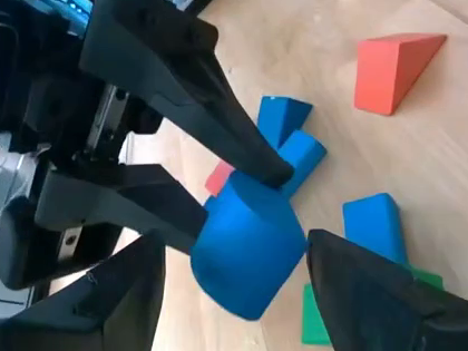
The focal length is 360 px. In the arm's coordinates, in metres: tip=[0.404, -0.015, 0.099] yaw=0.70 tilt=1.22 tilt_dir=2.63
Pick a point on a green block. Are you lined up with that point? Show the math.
Green block: at (315, 337)
Spot straight below the gripper: (242, 245)
Offset right in the image ≈ -0.029 m (measured parallel to the ground, though from here the point appears right of the landing spot)
Offset up in the image ≈ 0.002 m
Image right, in the arm's axes = (cos(yaw), sin(yaw)) = (cos(0.70), sin(0.70)) = (0.765, 0.644)
Image up, in the arm's axes = (-sin(yaw), cos(yaw)) = (-0.644, 0.765)
Move = offset right * image right + offset up * image up = -0.029 * (0.765, 0.644) + 0.002 * (-0.644, 0.765) = (-0.023, -0.017) m
Goal = tip + move = (0.404, -0.015) + (-0.023, -0.017) = (0.381, -0.032) m
Distance to move = sqrt((-0.023)^2 + (-0.017)^2) = 0.029 m
Lined up (within 0.02 m)? 0.029 >= 0.02, so no
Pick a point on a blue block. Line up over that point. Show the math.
Blue block: at (284, 111)
Spot straight below the gripper: (242, 245)
Offset right in the image ≈ -0.013 m (measured parallel to the ground, though from here the point appears right of the landing spot)
Offset up in the image ≈ 0.151 m
Image right, in the arm's axes = (cos(yaw), sin(yaw)) = (cos(0.70), sin(0.70)) = (0.765, 0.644)
Image up, in the arm's axes = (-sin(yaw), cos(yaw)) = (-0.644, 0.765)
Move = offset right * image right + offset up * image up = -0.013 * (0.765, 0.644) + 0.151 * (-0.644, 0.765) = (-0.107, 0.107) m
Goal = tip + move = (0.404, -0.015) + (-0.107, 0.107) = (0.297, 0.092) m
Distance to move = sqrt((-0.107)^2 + 0.107^2) = 0.151 m
Lined up before moving (within 0.02 m)? 0.151 >= 0.02, so no
